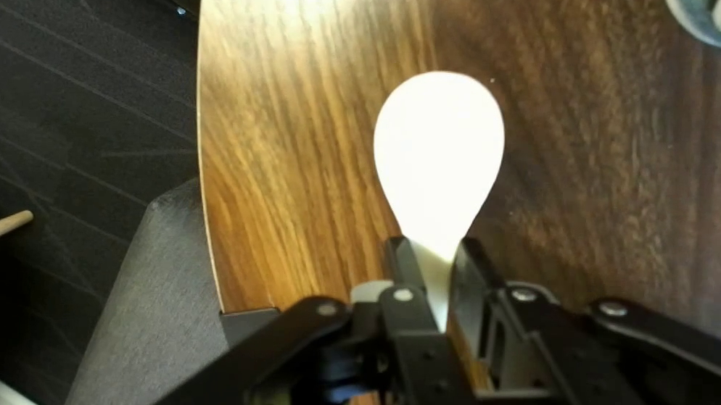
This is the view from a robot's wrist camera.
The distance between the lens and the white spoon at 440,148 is 0.176 m.
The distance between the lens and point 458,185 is 0.174 m.
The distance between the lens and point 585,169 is 0.203 m.
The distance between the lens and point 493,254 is 0.216 m.
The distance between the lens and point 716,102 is 0.193 m.
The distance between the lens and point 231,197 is 0.215 m.
